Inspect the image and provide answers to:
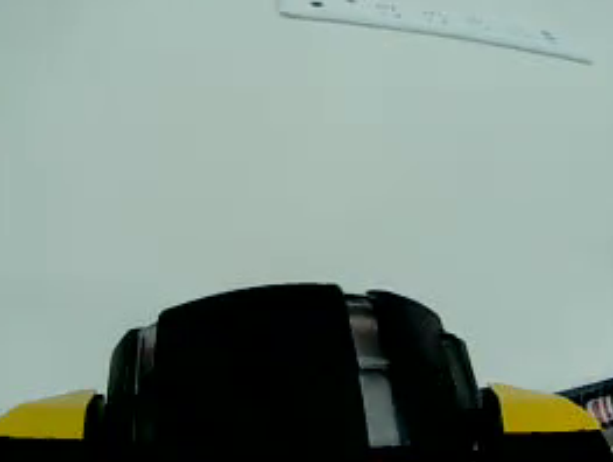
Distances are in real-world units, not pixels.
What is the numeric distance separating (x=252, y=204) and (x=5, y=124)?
0.471 feet

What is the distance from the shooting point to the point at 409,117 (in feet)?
0.926

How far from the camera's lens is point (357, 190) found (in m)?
0.234

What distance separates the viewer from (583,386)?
0.550 ft

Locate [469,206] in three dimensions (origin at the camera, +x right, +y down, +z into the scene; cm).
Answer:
(8.2, -1.1, 23.9)

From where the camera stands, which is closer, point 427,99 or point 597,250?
point 597,250

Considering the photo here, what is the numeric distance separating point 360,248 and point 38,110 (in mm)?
186

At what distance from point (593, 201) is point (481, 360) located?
0.142 metres

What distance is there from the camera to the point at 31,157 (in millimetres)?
215

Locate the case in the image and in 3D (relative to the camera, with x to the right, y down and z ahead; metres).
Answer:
(292,407), at (-0.002, 0.028, 0.076)

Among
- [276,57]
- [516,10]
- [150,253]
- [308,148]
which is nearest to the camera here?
[150,253]

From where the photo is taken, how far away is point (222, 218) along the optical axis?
0.211 m

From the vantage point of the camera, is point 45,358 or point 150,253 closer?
point 45,358

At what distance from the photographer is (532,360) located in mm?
184

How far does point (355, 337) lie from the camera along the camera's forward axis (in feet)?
0.276

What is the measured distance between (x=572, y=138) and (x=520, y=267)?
0.460 feet

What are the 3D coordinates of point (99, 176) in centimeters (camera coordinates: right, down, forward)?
(-9.6, -2.3, 21.4)

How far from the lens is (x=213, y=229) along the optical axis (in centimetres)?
20.6
